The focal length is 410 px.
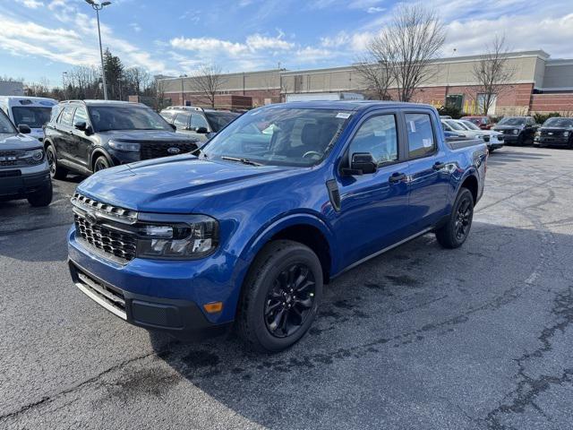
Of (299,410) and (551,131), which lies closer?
(299,410)

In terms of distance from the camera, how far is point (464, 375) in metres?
2.91

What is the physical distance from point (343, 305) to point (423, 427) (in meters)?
1.61

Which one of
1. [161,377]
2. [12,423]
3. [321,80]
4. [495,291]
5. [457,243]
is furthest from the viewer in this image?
[321,80]

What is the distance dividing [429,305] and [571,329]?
46.6 inches

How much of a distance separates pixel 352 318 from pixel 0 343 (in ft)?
9.38

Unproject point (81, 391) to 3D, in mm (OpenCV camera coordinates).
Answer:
(-1324, 1138, 2668)

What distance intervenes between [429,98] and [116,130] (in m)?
54.7

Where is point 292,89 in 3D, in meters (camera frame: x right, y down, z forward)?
(0.96, -20.82, 68.25)

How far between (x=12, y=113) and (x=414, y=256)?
1235 cm

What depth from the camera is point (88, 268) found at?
293cm

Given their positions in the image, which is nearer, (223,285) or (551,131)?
(223,285)

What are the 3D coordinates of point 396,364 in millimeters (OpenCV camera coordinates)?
(805, 1094, 3025)

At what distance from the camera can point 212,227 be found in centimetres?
257

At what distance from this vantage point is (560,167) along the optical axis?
15.2 meters

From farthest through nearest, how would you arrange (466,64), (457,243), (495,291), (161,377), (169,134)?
1. (466,64)
2. (169,134)
3. (457,243)
4. (495,291)
5. (161,377)

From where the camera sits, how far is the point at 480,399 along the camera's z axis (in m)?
2.67

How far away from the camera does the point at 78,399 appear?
259cm

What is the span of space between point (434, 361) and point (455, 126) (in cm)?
1642

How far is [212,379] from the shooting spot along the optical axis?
283 cm

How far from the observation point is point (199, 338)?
2633mm

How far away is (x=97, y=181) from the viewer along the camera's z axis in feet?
10.4

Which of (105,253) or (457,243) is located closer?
(105,253)
